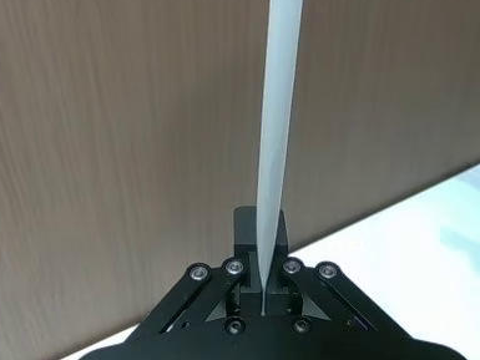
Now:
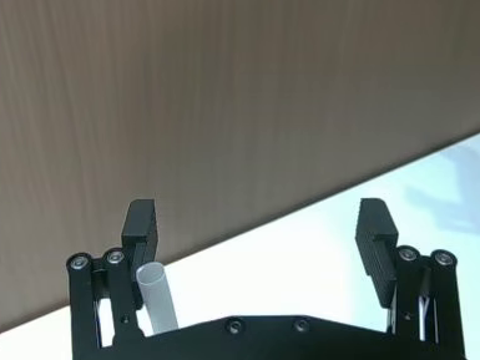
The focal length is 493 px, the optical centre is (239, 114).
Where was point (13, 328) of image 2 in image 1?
[64, 357]
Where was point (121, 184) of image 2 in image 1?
[161, 225]
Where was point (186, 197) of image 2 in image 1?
[219, 232]
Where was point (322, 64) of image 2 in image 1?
[342, 105]
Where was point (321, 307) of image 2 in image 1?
hidden
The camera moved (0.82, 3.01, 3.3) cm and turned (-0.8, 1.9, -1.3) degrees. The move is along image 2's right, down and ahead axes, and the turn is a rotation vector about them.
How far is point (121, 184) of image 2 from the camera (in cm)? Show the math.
Same point in image 1: (161, 225)
Lens distortion: small
With the camera's turn undone = (161, 225) rotated by (0.8, -1.9, 1.3) degrees = (142, 216)
Disparity in y = 216 - 184 = 32 px
Pixels from centre = 216 - 114 = 102 px
Depth = (focal length * move down - pixels from centre * move ahead) / disparity = (493 * 3.01 - 102 * 3.3) / 32 = (1483.93 - 336.6) / 32 = 1147.33 / 32 = 35.9 cm
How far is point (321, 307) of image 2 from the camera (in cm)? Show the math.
Same point in image 1: hidden, so can't triangulate
Depth by eye ~ 37.8 cm
